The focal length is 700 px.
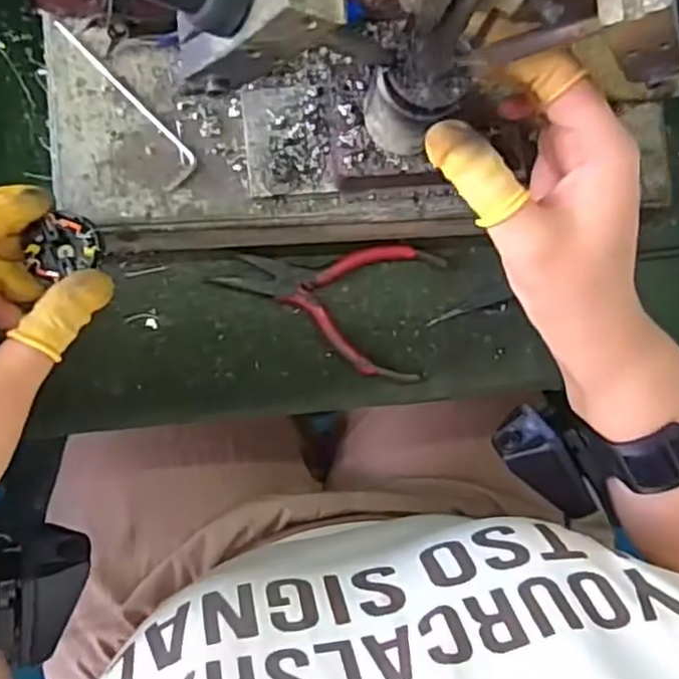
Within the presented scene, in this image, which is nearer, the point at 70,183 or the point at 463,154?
the point at 463,154

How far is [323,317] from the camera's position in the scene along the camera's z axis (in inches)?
14.51

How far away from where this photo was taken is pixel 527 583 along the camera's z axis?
0.967ft

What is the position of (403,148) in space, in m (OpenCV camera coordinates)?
(0.027, -0.082, 0.304)

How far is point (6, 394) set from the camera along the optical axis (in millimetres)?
264

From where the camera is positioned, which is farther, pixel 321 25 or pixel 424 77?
pixel 424 77

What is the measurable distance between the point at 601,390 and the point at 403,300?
0.382 feet

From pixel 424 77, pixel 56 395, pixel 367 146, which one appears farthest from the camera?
pixel 56 395

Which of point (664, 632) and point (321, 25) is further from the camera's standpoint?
point (664, 632)

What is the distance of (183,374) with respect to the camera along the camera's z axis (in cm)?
36.6

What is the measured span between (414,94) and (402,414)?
33.3 cm

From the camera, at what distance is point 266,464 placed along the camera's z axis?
559 millimetres

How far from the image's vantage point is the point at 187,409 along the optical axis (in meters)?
0.367

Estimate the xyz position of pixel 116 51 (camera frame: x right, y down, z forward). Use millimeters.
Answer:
(-101, -130, 324)

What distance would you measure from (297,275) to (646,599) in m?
0.220

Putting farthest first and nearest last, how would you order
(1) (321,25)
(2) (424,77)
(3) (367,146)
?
(3) (367,146) → (2) (424,77) → (1) (321,25)

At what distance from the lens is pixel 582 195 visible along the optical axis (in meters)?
0.272

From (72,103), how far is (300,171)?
0.108 metres

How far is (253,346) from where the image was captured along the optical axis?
14.54 inches

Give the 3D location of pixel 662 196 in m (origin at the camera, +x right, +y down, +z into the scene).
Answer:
(0.162, -0.072, 0.358)

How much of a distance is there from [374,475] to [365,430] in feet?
0.122

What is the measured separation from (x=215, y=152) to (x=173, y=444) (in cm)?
26.5

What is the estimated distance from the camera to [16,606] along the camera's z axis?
0.299m
